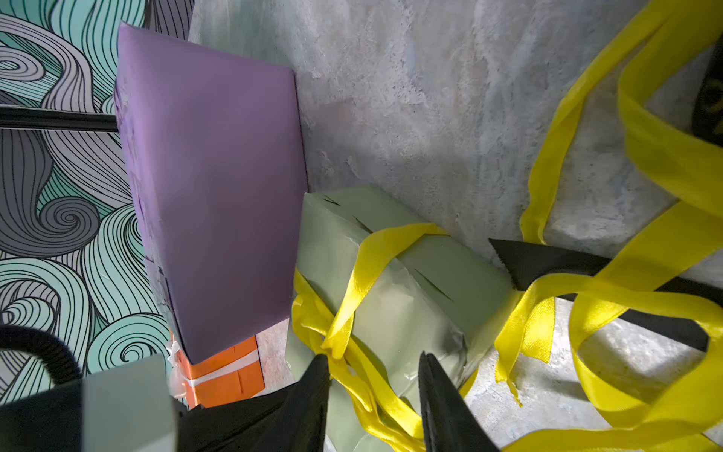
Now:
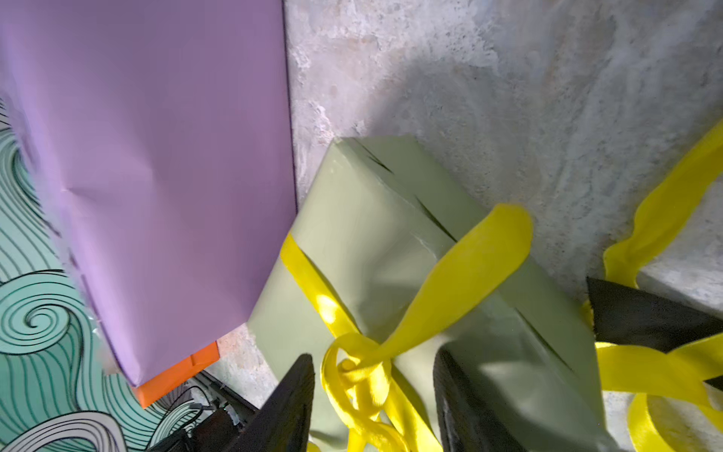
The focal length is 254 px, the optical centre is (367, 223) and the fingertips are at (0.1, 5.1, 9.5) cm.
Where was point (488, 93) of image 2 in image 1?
[424, 120]
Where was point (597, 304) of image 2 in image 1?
[507, 260]
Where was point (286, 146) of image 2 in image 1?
[302, 184]
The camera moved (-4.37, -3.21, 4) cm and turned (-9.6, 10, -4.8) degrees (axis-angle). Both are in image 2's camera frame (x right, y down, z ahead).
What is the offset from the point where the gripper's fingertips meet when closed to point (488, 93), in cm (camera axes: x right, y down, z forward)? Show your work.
Match in image 1: (424, 120)
Lens distortion: small
With the camera's turn undone = (424, 120) rotated by (9.6, -10, 4.8) degrees = (392, 74)
Disparity in x = 392 - 488 = -96 px
Pixels from centre = 392 - 367 = 25 px
Depth = (focal length * move right - pixels from centre * move ahead) / disparity = (254 * (-4.37) - 25 * 4) / (-96) = (-1109.98 - 100) / (-96) = -1209.98 / (-96) = 12.6 cm
Right of the camera: about 6.0 cm
Down from the camera: about -6.0 cm
Offset = (right, down, depth) - fingertips = (6.0, -6.0, 12.6) - (0.1, 5.1, 9.5) = (5.9, -11.1, 3.1) cm
Between the fingers? no
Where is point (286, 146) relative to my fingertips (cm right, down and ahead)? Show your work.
Match in image 1: (302, 184)
Lens distortion: small
With the camera's turn undone = (302, 184) rotated by (9.6, -10, 4.8) degrees = (254, 127)
Disparity in x = 254 - 286 = -32 px
Pixels from centre = 254 - 367 = -113 px
Depth = (focal length * move right - pixels from centre * move ahead) / disparity = (254 * (-4.37) - (-113) * 4) / (-32) = (-1109.98 - (-452)) / (-32) = -657.98 / (-32) = 20.6 cm
Right of the camera: about -6.6 cm
Down from the camera: about -5.9 cm
Offset = (right, down, depth) - fingertips = (-6.6, -5.9, 20.6) - (0.1, 5.1, 9.5) = (-6.7, -11.0, 11.1) cm
Between the fingers? no
